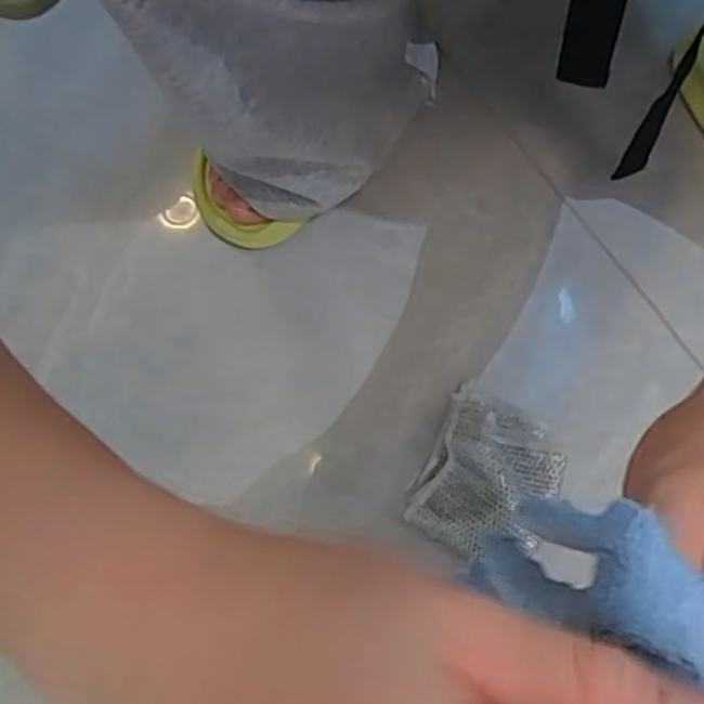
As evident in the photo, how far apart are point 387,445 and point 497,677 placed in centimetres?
35.3

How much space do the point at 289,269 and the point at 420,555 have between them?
0.737 feet

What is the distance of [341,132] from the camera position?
47.5cm

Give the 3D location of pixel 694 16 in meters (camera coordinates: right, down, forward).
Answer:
(0.265, -0.260, 0.570)

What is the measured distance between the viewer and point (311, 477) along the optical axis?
48.6cm

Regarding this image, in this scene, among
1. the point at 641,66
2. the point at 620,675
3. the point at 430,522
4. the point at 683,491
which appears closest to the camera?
the point at 620,675

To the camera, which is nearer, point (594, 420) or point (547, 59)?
point (594, 420)

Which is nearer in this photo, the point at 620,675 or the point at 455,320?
the point at 620,675

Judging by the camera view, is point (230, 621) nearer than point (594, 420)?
Yes

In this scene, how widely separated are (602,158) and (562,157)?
0.03 m

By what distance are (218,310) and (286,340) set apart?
59 millimetres

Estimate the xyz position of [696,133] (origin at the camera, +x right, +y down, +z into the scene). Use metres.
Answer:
(0.260, -0.164, 0.555)

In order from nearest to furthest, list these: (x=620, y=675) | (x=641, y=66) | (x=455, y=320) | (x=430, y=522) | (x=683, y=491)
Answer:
(x=620, y=675) → (x=683, y=491) → (x=430, y=522) → (x=455, y=320) → (x=641, y=66)

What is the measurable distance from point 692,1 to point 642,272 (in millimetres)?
222

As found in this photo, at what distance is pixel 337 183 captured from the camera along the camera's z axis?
1.667 feet

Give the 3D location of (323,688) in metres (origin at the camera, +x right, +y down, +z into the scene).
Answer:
(-0.005, 0.059, 0.129)

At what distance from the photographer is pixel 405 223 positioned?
21.63 inches

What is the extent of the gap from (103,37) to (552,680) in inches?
24.03

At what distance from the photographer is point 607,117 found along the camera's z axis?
593 mm

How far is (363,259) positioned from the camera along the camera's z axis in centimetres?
53.7

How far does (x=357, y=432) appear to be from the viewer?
0.50 meters

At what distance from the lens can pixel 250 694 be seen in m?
0.13

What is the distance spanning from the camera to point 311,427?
50.2 centimetres
